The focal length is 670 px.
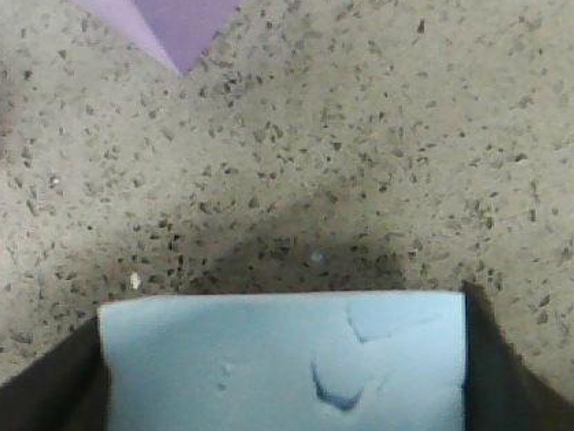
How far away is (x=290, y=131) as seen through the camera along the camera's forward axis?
0.17m

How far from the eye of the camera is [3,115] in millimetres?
178

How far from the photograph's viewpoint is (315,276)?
16.8cm

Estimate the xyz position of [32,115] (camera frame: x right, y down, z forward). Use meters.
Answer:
(-0.066, -0.026, 0.178)

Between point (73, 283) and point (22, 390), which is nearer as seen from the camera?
point (22, 390)

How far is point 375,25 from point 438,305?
3.69 inches

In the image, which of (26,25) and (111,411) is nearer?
(111,411)

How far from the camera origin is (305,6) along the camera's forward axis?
0.18 m

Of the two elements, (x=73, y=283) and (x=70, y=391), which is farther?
(x=73, y=283)

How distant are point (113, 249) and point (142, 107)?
0.04 metres

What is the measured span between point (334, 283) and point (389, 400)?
0.214ft

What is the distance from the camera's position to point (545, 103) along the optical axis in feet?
0.56

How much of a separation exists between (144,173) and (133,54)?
0.104 feet

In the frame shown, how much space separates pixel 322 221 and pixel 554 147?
0.06m

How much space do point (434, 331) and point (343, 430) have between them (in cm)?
2.1

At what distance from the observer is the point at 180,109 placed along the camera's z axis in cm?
17.6

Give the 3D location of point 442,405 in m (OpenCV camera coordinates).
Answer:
(0.024, 0.030, 0.104)

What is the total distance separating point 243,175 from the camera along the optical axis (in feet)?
0.57

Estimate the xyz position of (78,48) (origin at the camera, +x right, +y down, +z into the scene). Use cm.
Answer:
(-5.4, -4.4, 17.9)

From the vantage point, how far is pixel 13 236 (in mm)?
174

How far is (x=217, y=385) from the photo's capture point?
104mm
